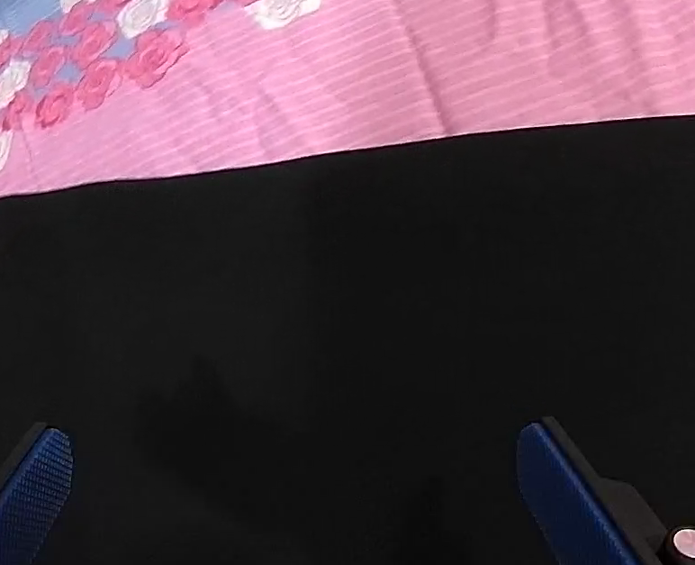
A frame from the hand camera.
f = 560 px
| estimated depth of the pink rose-print bedspread at (562,28) (centimeters) | 19.5 |
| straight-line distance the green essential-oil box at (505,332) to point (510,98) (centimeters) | No green essential-oil box in view. |
| point (452,449) distance from lens (centimeters) | 15.0 |
